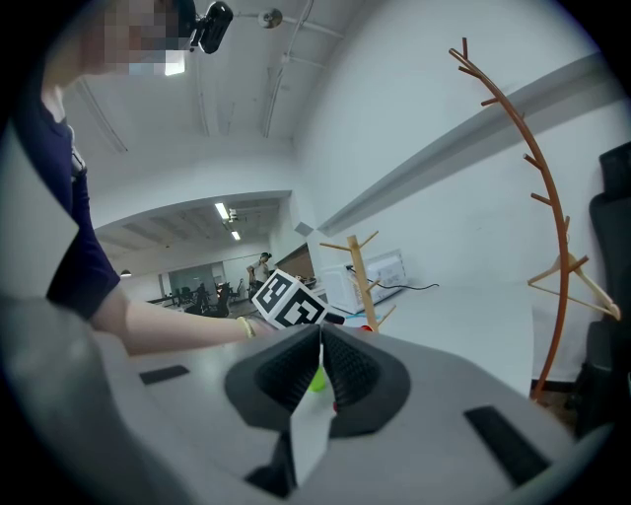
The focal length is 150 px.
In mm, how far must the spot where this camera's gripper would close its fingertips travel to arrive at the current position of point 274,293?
101

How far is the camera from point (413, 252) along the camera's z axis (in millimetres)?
923

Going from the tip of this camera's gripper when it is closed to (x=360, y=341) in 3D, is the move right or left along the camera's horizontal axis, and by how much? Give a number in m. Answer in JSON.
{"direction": "right", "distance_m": 0.030}

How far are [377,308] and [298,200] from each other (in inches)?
66.98

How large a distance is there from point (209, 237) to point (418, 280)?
19.460 ft

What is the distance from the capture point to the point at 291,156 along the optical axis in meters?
2.112

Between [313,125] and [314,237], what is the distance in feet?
4.723

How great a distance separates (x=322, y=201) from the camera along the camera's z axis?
5.519 feet

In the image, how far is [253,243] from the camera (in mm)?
5169

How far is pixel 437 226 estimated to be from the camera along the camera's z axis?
29.38 inches

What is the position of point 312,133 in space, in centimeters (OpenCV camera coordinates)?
(-10.2, -143.4, 158.3)

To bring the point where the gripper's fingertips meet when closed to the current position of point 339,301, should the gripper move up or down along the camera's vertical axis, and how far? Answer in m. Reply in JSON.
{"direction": "down", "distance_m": 0.228}

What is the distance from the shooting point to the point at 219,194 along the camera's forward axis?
1621mm

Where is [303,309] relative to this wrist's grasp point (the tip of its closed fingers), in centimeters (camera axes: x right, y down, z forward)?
(-1.5, 2.6, 7.8)

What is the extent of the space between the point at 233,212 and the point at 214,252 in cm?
210.8

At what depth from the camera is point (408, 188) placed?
0.871m

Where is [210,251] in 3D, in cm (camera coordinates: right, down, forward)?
(-385.7, 9.5, 452.7)

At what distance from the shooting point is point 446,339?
0.964ft

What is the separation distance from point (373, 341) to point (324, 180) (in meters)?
1.685

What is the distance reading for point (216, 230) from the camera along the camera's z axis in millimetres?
4675

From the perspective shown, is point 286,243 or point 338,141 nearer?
point 338,141

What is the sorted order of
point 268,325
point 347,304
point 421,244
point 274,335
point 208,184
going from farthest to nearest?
point 208,184
point 421,244
point 347,304
point 268,325
point 274,335

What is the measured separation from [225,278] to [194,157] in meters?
4.123

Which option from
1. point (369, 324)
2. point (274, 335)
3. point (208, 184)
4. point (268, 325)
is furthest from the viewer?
point (208, 184)

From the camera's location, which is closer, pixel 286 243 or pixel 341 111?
pixel 341 111

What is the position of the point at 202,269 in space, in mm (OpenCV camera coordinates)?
(-4029, 736, 4284)
